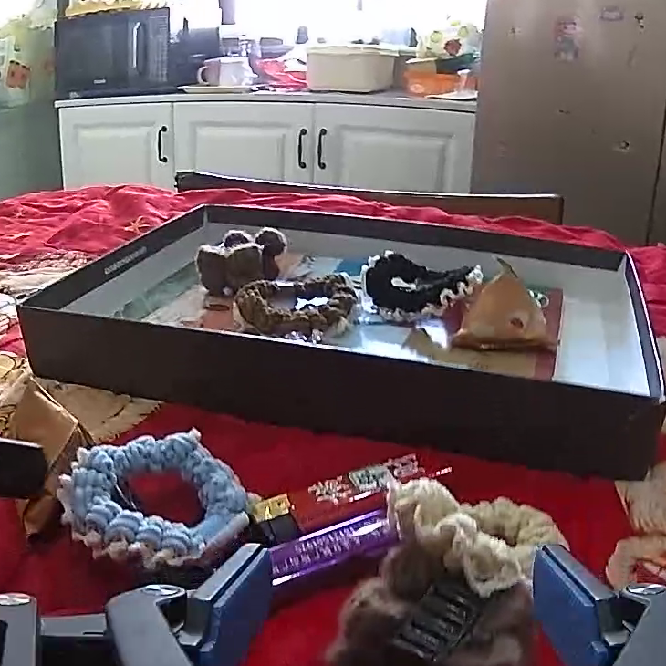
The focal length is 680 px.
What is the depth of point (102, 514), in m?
0.20
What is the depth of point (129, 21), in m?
1.70
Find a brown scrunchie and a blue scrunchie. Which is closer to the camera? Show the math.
Brown scrunchie: at (254, 309), depth ~ 35.9 cm
Blue scrunchie: at (118, 532), depth ~ 19.5 cm
Comparison: 19.5 < 35.9
Answer: blue scrunchie
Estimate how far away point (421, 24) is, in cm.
189.4
